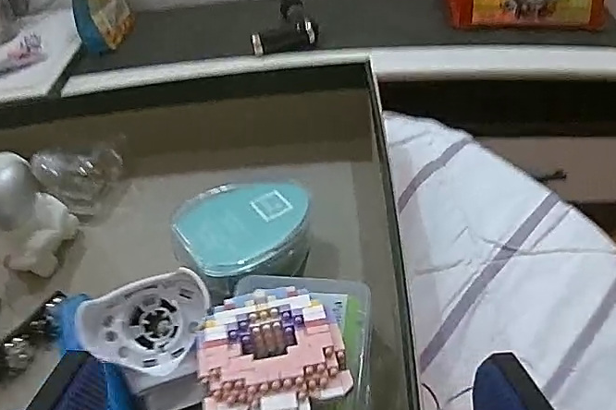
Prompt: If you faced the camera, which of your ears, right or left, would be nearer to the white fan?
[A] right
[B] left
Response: A

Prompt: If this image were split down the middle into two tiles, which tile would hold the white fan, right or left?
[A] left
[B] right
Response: A

